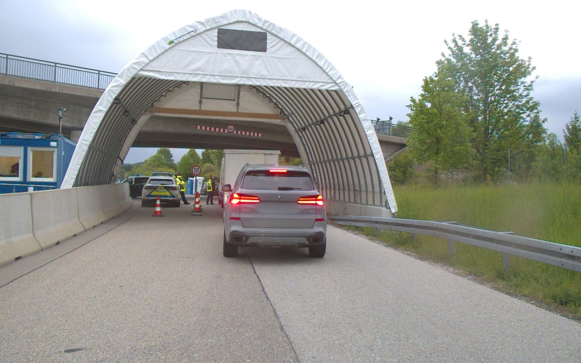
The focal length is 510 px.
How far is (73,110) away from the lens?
107 feet

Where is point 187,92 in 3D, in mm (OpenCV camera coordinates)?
(-5246, -4308, 26056)

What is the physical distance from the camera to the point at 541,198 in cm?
1336

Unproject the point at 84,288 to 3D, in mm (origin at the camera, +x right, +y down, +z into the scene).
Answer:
(-2786, 1383, 7017)

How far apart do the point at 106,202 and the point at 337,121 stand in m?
9.26

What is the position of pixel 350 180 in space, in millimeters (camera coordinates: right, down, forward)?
(2539, -24, 21860)

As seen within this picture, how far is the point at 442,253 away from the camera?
10.5 metres

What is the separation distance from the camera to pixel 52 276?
7813mm

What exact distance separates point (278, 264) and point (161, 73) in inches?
357

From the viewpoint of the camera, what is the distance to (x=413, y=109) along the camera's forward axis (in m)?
28.4

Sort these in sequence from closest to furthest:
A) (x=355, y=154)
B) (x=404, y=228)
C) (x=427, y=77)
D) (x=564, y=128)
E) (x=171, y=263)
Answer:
(x=171, y=263) < (x=404, y=228) < (x=355, y=154) < (x=427, y=77) < (x=564, y=128)

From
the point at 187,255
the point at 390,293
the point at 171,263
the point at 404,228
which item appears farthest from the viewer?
the point at 404,228

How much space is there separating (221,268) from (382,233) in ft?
22.7

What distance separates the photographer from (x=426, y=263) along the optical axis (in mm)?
9481

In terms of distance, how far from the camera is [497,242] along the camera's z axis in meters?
8.45

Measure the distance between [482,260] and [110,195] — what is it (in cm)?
1389

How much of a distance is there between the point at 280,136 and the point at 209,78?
2681cm

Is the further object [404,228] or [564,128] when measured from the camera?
[564,128]

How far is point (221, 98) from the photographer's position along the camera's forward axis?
2645 cm

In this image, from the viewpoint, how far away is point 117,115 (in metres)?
19.8

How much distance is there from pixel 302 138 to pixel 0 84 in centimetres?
1687

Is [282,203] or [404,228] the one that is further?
[404,228]

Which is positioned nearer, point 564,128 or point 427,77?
point 427,77
